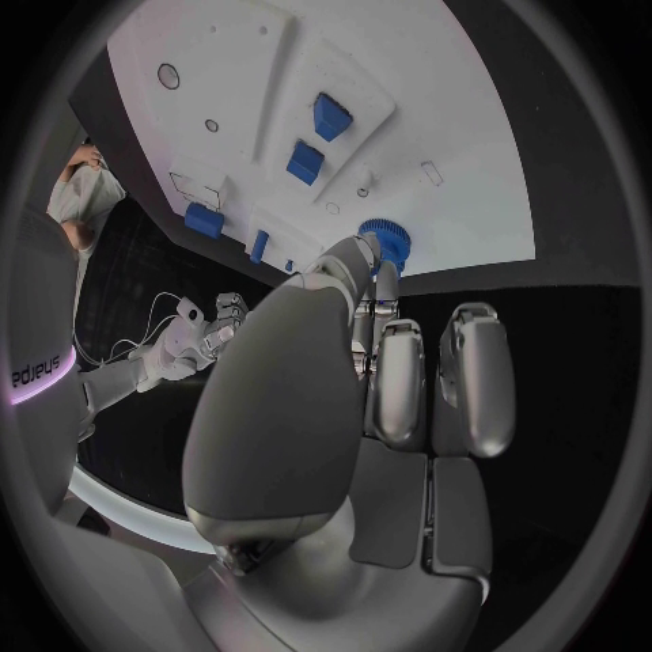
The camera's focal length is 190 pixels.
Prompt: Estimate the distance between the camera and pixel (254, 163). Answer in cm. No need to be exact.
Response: 14

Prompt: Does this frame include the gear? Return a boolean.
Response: True

